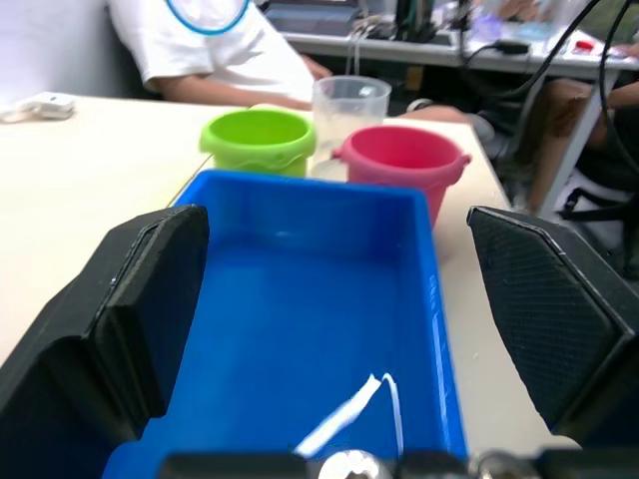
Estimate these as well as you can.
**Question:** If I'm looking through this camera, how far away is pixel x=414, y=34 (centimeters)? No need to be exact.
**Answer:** 107cm.

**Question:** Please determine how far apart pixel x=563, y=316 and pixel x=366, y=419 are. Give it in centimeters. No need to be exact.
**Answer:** 17cm.

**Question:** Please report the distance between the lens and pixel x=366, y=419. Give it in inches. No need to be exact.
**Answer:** 8in.

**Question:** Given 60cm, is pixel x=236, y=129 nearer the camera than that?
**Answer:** Yes.

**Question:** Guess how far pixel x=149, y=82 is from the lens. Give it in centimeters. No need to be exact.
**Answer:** 82cm.

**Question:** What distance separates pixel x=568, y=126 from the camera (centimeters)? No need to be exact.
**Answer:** 115cm.

